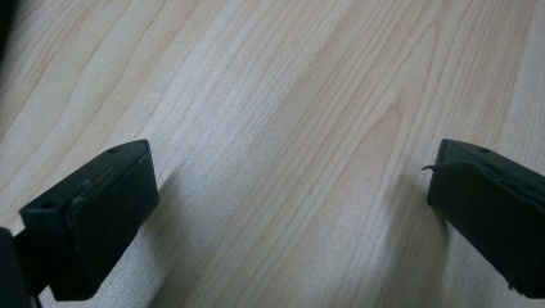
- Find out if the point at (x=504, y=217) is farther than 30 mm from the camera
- Yes
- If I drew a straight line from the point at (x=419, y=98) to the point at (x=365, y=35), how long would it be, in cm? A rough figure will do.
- 4 cm
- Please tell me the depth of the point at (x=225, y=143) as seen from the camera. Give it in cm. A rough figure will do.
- 10 cm
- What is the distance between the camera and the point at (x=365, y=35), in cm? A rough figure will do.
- 13 cm
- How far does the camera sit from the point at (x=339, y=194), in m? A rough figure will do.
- 0.10 m
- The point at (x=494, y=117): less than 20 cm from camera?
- Yes
